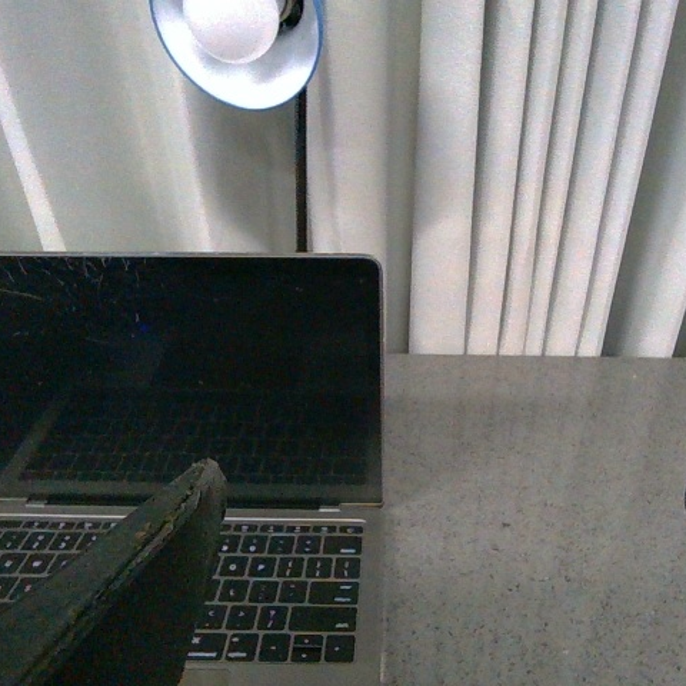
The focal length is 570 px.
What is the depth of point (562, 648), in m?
0.339
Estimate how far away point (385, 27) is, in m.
0.481
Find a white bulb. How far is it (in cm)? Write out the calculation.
Location: (233, 22)
Endpoints: (192, 32), (277, 32)
Span in pixels = 277 - 192 = 85 px
Actual span ≈ 5.3 cm
Depth = focal length × actual span / span in pixels = 570 × 5.3 / 85 = 35.5 cm
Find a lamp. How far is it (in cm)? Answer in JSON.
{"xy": [236, 50], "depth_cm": 35.9}
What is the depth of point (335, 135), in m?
0.505
